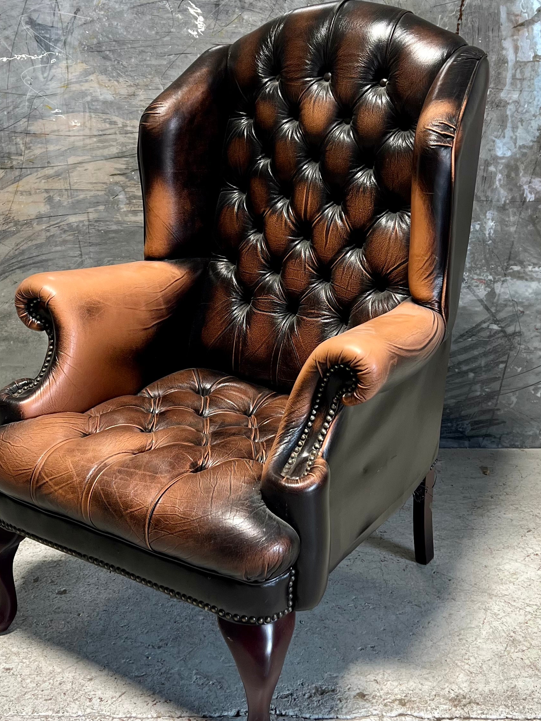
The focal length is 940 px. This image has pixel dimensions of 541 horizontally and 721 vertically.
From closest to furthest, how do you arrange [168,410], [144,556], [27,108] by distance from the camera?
[144,556] < [168,410] < [27,108]

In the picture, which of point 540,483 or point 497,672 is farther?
point 540,483

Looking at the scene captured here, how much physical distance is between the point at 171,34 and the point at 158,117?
547mm

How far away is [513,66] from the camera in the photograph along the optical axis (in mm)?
2386

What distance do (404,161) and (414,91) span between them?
133 mm

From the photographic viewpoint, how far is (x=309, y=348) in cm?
189

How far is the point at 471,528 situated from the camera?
2.25 metres

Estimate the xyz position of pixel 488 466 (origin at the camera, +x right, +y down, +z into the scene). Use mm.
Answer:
(585, 282, 2569)

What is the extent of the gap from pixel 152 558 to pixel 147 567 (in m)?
0.02

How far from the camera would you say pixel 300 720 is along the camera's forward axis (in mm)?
1626

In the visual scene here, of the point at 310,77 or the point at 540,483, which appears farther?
the point at 540,483

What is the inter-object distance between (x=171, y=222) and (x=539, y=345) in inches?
45.5

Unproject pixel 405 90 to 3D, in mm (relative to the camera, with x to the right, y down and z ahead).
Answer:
(256, -512, 1756)

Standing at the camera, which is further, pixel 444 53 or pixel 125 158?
pixel 125 158

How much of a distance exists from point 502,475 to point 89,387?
1217mm

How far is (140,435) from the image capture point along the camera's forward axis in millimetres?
1652

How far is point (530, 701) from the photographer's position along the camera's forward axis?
1656 millimetres

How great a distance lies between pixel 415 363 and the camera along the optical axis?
155 centimetres

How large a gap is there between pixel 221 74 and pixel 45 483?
3.22ft

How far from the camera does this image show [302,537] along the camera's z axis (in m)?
1.42

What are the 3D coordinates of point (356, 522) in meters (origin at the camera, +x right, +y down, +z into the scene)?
(0.14, 0.27, 1.60)

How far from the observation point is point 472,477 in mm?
2513

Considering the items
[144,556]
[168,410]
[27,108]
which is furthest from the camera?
[27,108]
